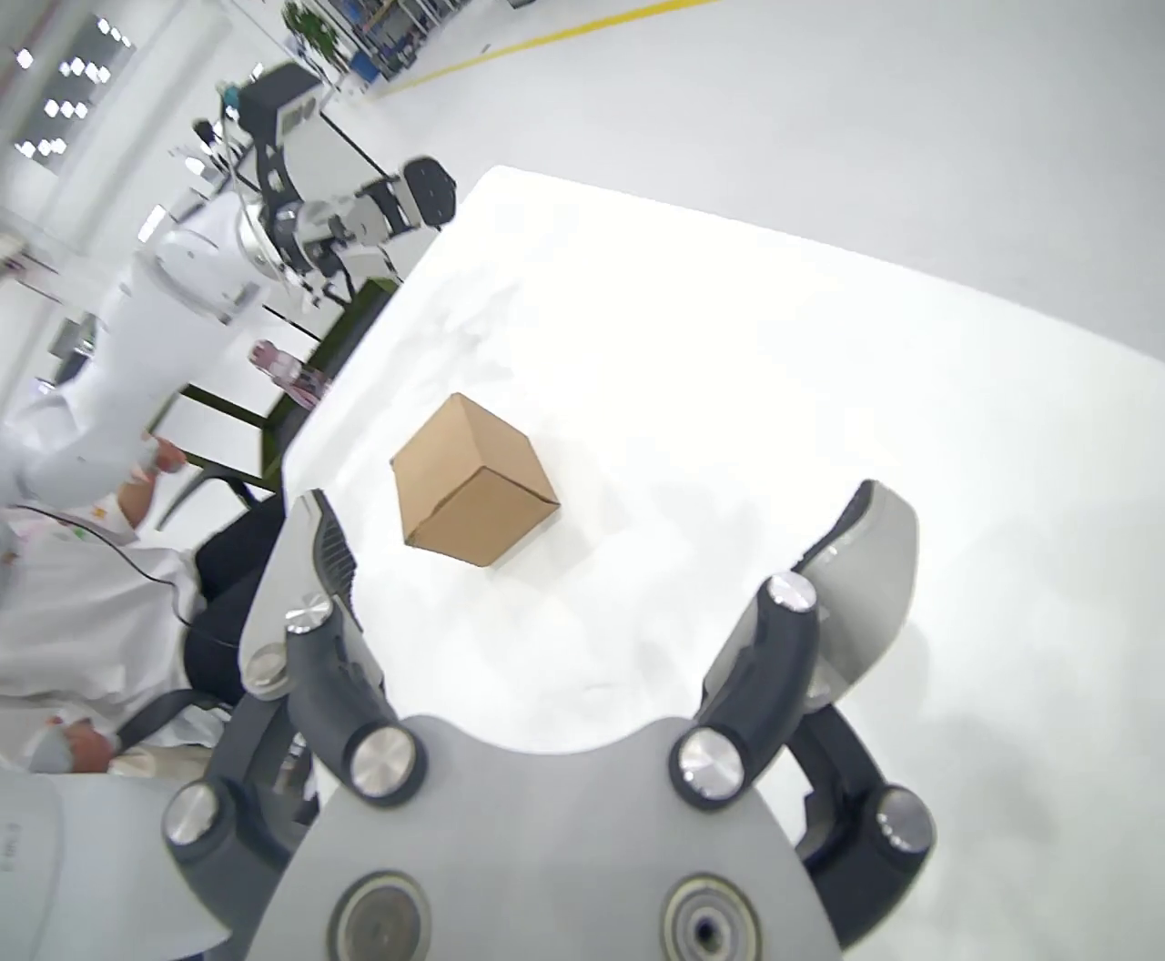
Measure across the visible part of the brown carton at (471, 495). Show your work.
Real span ≈ 11.1 cm
Endpoints: (411, 438), (519, 540)
Apparent span = √((519 − 411)² + (540 − 438)²) = 149 px
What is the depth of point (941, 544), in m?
0.183
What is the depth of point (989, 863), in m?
0.135
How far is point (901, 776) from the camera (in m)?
0.162
